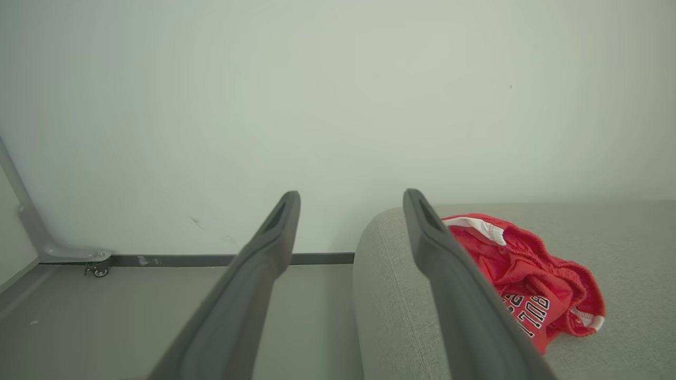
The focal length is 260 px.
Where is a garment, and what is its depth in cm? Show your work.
Position in the image: (533, 280)
Endpoints: (495, 218), (583, 336)
Size in pixels = sqrt((583 - 495)^2 + (336 - 218)^2) = 147 px
Real size ≈ 15.8 cm
Distance from the camera = focal length * real size / size in pixels = 260 * 15.8 / 147 = 27.9 cm
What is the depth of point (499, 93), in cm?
64.1
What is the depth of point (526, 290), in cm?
29.7
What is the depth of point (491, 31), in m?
0.57
